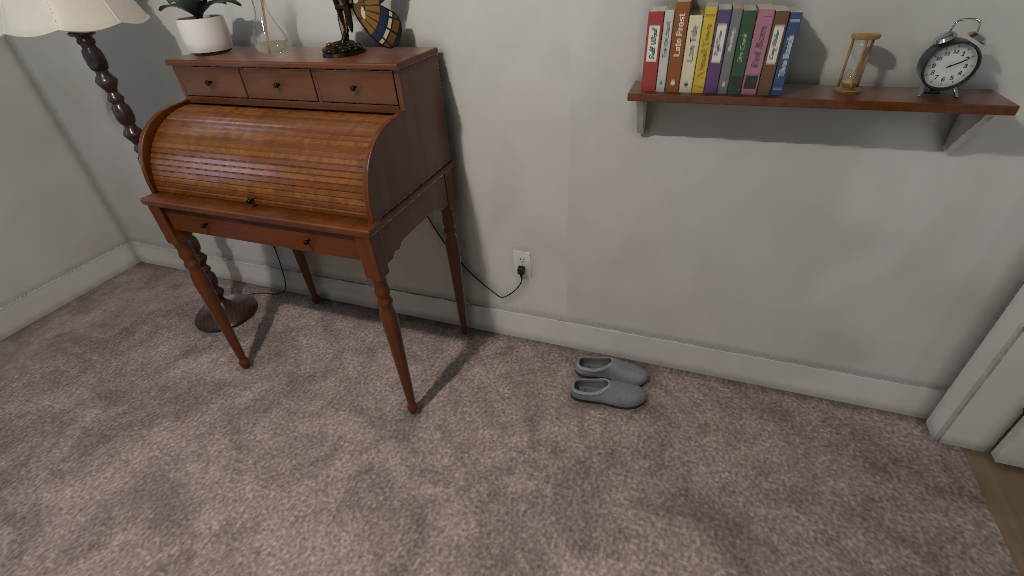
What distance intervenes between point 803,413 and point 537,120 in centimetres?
135.3

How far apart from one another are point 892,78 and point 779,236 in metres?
0.469

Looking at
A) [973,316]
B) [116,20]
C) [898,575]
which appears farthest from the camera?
[116,20]

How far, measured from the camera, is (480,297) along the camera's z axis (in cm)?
200.4

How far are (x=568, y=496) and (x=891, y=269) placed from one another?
1163mm

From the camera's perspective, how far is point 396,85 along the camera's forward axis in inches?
51.40

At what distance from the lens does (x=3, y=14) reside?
1.400 meters

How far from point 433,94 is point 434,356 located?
102.6 centimetres

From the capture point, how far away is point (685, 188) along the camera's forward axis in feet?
4.751

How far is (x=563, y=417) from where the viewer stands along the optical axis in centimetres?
169.0

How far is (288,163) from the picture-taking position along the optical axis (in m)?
1.336

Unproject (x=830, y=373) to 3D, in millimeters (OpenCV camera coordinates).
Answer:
(1096, 294, 1629)

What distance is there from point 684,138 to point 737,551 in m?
1.160

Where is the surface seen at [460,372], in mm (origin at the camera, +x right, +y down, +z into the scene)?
(-206, 338, 1896)

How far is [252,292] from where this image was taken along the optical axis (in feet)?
7.980

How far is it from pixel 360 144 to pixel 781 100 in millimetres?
1057

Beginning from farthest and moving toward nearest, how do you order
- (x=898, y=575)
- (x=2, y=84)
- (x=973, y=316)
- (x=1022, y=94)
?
(x=2, y=84), (x=973, y=316), (x=898, y=575), (x=1022, y=94)

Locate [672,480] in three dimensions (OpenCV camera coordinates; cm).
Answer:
(49.9, 59.9, 147.3)

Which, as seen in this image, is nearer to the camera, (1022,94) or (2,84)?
(1022,94)

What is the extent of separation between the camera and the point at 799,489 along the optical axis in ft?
4.685

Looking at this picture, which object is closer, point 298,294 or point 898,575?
point 898,575

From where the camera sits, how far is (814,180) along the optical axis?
131.4 cm

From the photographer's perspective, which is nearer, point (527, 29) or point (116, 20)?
point (527, 29)
